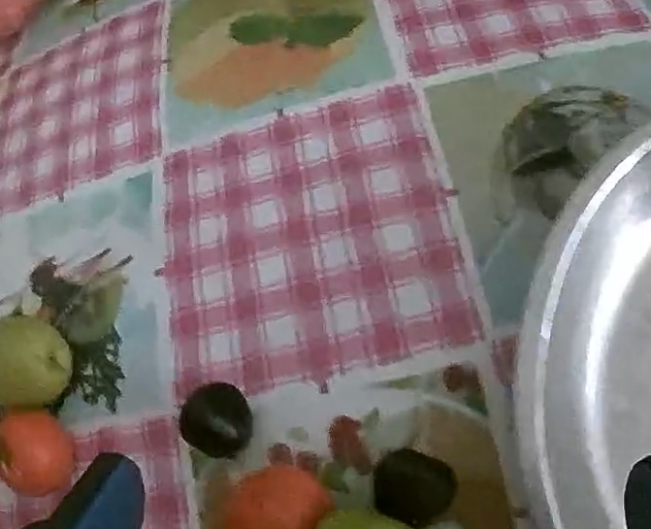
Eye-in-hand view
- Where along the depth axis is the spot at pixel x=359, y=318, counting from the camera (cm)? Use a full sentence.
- The spot at pixel x=359, y=318 has a depth from the camera of 22.3 centimetres.
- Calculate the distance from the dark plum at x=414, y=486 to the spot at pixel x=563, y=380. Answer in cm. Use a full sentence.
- Measured in 3D, the distance from the dark plum at x=414, y=486 to the spot at pixel x=563, y=380 is 5.9 centimetres.
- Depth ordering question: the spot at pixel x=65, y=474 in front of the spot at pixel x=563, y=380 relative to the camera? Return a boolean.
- False
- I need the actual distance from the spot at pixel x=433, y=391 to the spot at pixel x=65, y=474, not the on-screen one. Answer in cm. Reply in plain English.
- Straight-line distance, the spot at pixel x=433, y=391 to the spot at pixel x=65, y=474: 15.1 centimetres.
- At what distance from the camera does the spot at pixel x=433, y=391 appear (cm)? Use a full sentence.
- The spot at pixel x=433, y=391 is at a depth of 20.5 centimetres.
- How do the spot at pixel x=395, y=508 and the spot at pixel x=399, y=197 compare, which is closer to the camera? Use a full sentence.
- For the spot at pixel x=395, y=508 versus the spot at pixel x=399, y=197, closer to the camera is the spot at pixel x=395, y=508.
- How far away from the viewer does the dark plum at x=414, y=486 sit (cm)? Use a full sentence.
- The scene depth at the dark plum at x=414, y=486 is 17.7 centimetres.
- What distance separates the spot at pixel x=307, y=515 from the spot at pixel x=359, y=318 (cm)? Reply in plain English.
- Straight-line distance, the spot at pixel x=307, y=515 to the spot at pixel x=359, y=318: 7.8 centimetres.
